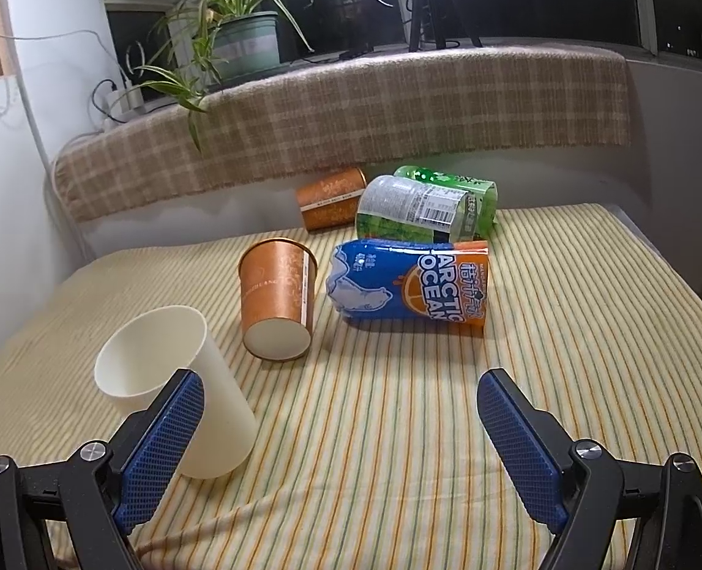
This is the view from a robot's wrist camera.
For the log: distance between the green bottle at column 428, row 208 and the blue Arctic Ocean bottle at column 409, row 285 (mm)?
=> My estimate is 82 mm.
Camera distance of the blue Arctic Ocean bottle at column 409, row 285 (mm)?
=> The depth is 268 mm.
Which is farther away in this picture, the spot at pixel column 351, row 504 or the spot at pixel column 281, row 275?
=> The spot at pixel column 281, row 275 is further away.
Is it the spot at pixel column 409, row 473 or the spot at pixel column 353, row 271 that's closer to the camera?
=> The spot at pixel column 409, row 473 is in front.
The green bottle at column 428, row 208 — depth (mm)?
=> Somewhere near 312 mm.
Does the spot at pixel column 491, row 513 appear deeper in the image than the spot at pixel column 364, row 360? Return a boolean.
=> false
